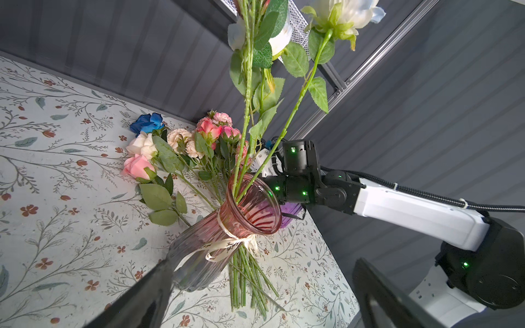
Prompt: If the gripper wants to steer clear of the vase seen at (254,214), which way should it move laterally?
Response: right

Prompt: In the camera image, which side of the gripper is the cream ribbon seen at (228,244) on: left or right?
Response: left

